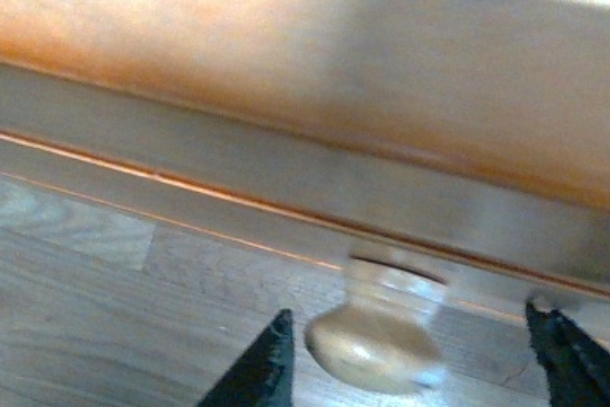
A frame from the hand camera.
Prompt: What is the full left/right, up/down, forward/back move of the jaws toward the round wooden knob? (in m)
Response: Left: 0.005m, down: 0.004m and back: 0.000m

